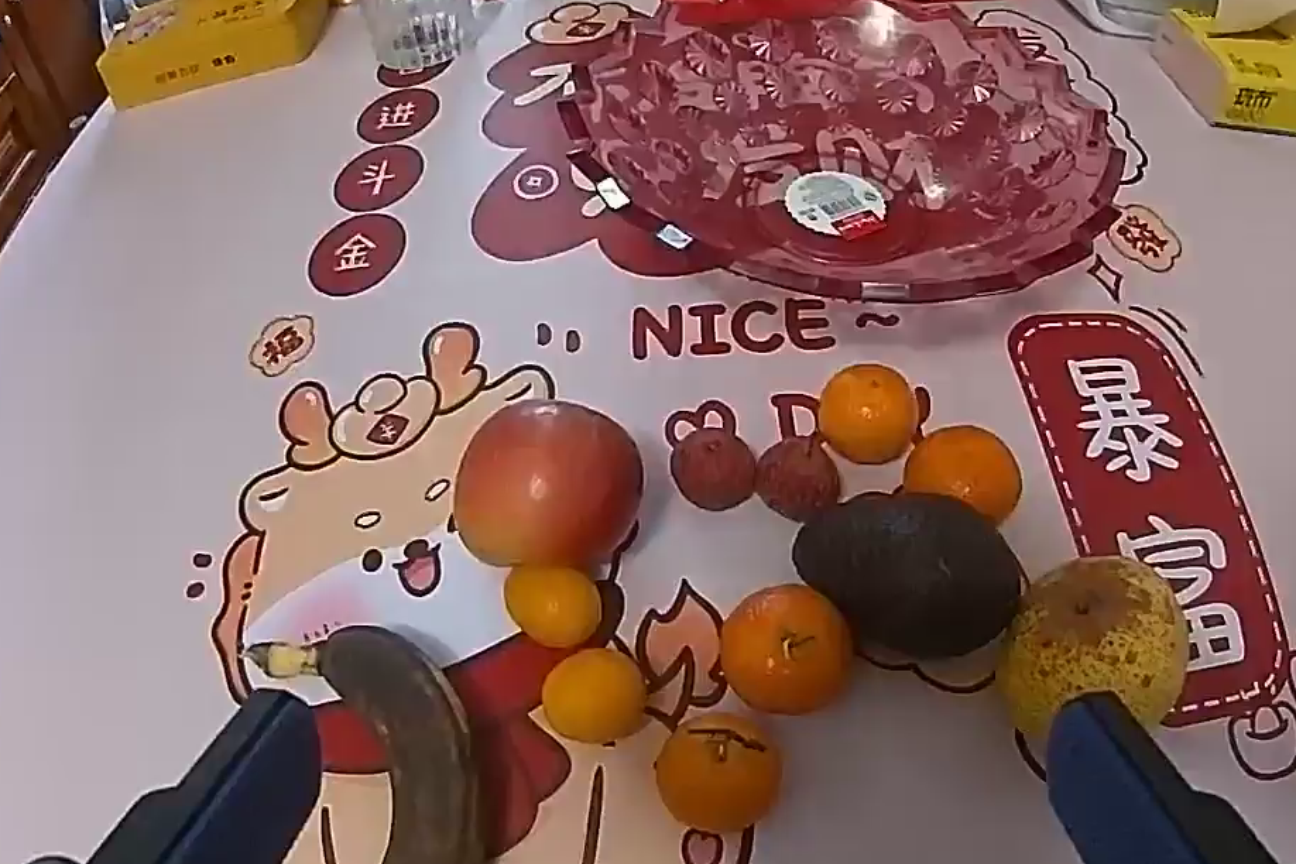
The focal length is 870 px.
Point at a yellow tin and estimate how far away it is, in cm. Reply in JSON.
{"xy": [215, 36], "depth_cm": 53.8}
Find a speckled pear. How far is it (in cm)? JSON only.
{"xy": [1097, 645], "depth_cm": 24.8}
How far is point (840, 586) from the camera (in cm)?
28.9
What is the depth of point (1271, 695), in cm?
28.6
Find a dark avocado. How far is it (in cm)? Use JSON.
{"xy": [902, 575], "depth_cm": 27.9}
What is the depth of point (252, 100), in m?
0.546
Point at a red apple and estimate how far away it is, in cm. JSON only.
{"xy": [545, 477], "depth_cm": 28.9}
